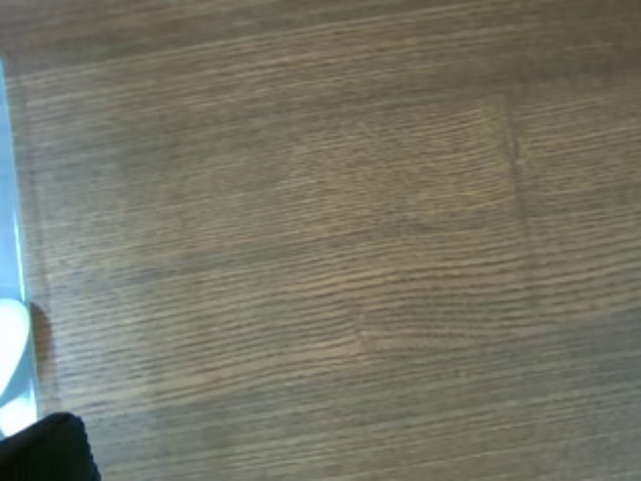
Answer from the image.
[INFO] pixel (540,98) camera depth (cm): 27
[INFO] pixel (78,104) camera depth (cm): 30
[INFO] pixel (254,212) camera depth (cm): 28
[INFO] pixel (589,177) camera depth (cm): 27
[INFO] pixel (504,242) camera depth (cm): 27
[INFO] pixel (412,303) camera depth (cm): 27
